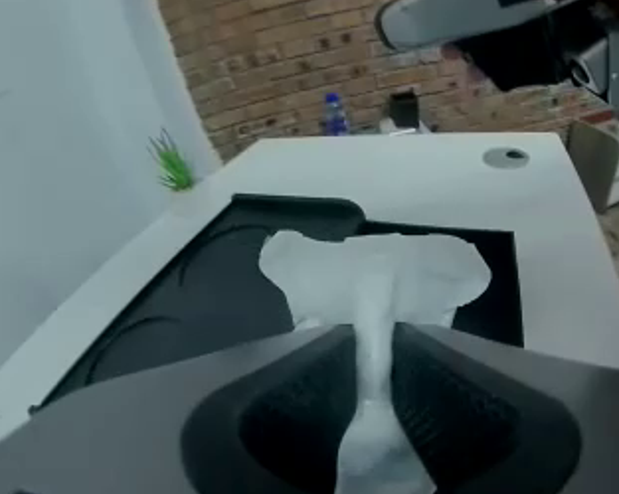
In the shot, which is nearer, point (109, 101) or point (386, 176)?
point (386, 176)

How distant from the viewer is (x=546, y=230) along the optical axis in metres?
0.266

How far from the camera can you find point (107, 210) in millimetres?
872

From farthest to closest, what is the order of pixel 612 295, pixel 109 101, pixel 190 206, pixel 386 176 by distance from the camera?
1. pixel 109 101
2. pixel 190 206
3. pixel 386 176
4. pixel 612 295

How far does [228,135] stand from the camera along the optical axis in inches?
48.08

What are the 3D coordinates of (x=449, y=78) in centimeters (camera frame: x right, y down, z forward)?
(59.1, -71.9, 104.2)

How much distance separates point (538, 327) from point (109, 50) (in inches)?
48.23

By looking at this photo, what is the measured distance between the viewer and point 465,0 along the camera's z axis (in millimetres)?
94

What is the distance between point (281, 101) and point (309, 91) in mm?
121

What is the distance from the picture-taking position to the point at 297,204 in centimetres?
28.3

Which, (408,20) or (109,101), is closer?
(408,20)

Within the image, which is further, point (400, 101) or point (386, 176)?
point (400, 101)

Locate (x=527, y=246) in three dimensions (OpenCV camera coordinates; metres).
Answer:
(0.224, 0.009, 0.263)

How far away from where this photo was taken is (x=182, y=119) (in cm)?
107.0

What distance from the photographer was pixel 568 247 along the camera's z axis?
0.785 feet

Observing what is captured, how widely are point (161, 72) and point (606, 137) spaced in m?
1.975

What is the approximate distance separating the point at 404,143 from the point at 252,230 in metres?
0.374

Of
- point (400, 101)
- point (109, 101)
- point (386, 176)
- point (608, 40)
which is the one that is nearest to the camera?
point (608, 40)

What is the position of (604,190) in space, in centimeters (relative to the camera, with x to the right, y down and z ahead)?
(144.9, -20.6, 102.3)

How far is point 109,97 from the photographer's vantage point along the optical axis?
86.4 centimetres

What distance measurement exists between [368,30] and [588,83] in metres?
1.095

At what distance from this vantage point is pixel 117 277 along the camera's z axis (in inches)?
17.64

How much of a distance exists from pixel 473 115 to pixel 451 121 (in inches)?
4.61
